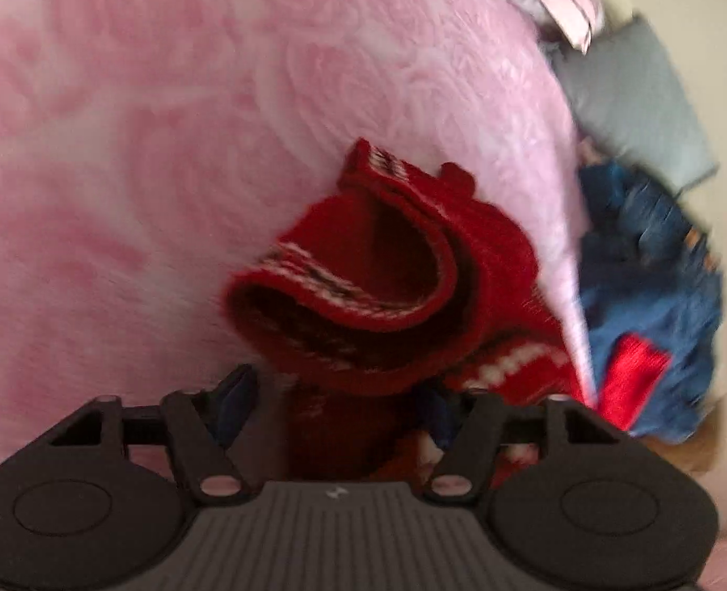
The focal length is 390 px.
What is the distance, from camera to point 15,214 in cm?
8.5

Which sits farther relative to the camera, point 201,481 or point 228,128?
point 228,128

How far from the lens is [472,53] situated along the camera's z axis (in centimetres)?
32.3

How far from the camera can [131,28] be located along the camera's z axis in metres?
0.114

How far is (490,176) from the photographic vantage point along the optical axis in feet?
0.959

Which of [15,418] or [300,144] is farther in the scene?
[300,144]

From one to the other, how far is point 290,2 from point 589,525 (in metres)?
0.255

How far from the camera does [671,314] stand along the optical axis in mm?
415

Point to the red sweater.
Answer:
[387,279]

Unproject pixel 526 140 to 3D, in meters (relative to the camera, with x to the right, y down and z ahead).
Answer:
(0.178, -0.163, 0.371)

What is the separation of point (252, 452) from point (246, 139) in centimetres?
12.7

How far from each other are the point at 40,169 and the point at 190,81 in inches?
2.87

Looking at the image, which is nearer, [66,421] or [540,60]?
[66,421]

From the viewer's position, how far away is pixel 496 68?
35.9 cm

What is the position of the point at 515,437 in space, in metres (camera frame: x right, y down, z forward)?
(0.039, 0.036, 0.089)

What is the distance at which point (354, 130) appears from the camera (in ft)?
0.639

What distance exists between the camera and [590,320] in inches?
16.60

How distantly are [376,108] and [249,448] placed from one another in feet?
0.626

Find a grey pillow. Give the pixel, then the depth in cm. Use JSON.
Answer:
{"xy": [634, 101], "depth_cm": 57.1}
